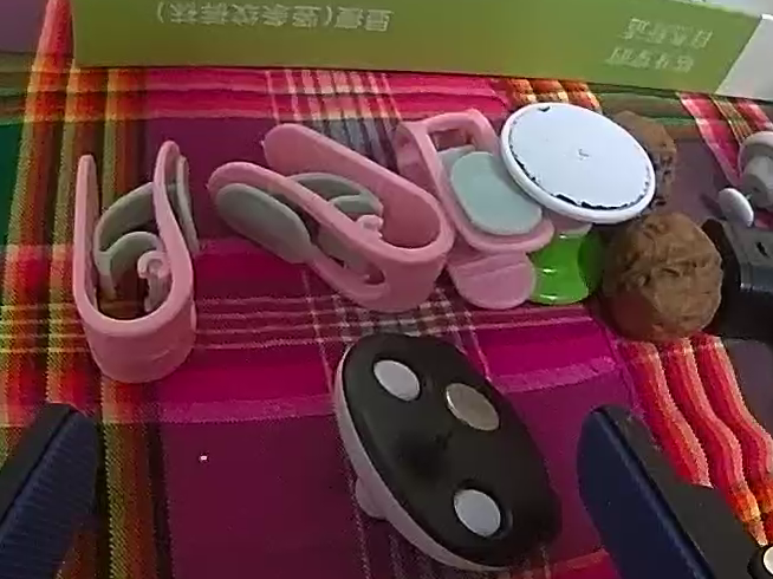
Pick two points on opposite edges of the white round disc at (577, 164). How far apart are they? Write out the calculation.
Physical size ~ 3.4 cm
Edges: (507, 118), (645, 210)
Size in the image = sqrt((645 - 507)**2 + (210 - 118)**2) = 166 px
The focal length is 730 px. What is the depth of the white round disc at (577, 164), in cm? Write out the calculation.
Depth = focal length * physical size / size in the image = 730 * 3.4 / 166 = 15.0 cm
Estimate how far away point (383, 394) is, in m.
0.112
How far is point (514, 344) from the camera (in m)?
0.146
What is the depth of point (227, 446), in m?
0.123
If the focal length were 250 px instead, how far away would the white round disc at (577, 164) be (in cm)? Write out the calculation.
Depth = focal length * physical size / size in the image = 250 * 3.4 / 166 = 5.1 cm
